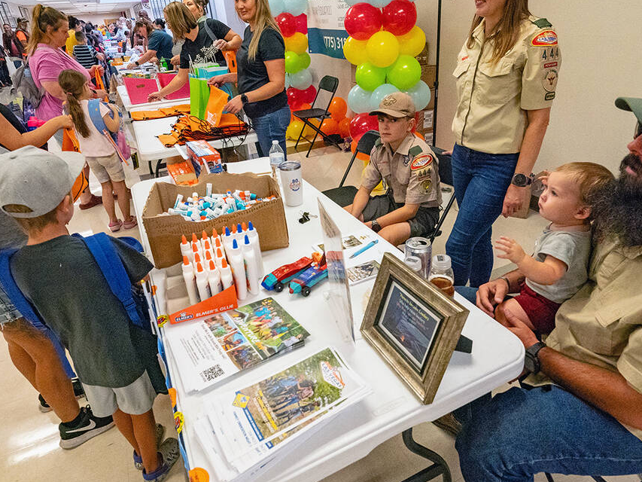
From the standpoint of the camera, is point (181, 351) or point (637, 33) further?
point (637, 33)

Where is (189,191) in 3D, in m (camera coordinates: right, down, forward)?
(-0.53, -0.20, 1.73)

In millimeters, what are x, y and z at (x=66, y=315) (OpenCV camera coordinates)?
(-737, 217, 1256)

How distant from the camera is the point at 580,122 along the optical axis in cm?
290

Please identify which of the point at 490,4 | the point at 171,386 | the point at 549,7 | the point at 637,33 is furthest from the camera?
the point at 549,7

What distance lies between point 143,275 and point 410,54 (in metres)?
3.48

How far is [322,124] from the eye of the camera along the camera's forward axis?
5550 millimetres

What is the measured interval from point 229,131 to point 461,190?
1662mm

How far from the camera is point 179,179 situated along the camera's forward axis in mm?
2041

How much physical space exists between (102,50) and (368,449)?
1513cm

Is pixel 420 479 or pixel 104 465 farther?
pixel 104 465

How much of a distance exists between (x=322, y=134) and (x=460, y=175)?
3659 millimetres

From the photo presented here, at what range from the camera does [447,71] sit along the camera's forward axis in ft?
13.4

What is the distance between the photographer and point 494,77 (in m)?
1.75

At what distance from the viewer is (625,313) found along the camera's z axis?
100cm

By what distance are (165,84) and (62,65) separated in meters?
1.15

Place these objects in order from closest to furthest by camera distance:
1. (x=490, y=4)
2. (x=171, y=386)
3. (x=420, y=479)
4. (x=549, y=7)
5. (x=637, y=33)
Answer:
(x=171, y=386) → (x=420, y=479) → (x=490, y=4) → (x=637, y=33) → (x=549, y=7)

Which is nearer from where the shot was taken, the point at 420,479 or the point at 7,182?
the point at 7,182

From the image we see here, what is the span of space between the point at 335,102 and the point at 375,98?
1673mm

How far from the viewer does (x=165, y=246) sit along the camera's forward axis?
1409mm

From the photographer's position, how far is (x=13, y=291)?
124 centimetres

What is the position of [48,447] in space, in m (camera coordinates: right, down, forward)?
(-1.21, 0.92, 1.93)

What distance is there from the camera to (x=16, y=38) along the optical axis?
12006 millimetres
